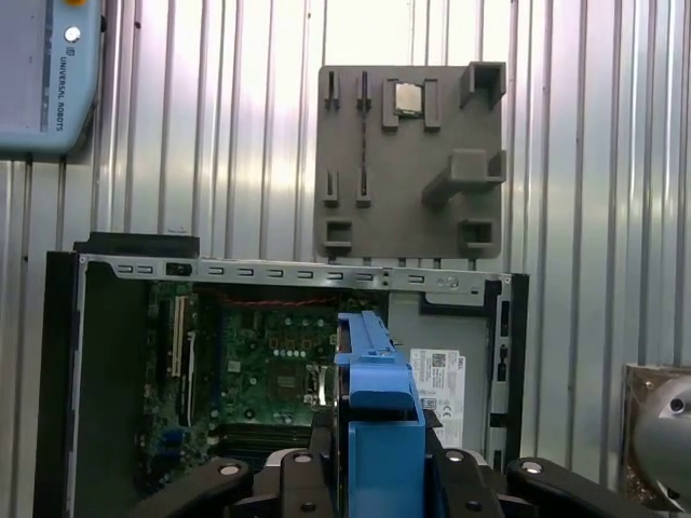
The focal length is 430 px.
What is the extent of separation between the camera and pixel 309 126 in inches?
19.33

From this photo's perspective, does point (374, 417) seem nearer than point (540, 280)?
Yes

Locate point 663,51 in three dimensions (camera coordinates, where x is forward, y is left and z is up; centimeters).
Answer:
(49.0, -37.0, 24.8)

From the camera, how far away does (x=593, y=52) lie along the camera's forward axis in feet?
1.610

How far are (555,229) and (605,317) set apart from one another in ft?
0.381

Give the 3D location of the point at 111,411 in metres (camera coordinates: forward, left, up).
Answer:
(0.389, 0.213, -0.134)

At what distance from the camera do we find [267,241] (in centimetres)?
49.1

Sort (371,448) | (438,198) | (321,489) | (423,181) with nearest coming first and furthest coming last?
(321,489), (371,448), (438,198), (423,181)

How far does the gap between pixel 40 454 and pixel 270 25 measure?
0.479 metres

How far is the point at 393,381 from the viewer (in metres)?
0.125

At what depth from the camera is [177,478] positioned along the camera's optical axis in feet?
1.528

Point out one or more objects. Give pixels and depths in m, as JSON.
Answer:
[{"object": "disk", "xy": [378, 414], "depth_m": 0.125}]

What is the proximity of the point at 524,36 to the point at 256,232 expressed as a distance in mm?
386

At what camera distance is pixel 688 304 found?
0.484 m

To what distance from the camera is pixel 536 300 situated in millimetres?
486

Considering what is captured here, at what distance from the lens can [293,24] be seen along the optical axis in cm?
49.4

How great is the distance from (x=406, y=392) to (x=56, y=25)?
21.96 inches

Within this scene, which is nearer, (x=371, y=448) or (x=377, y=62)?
(x=371, y=448)
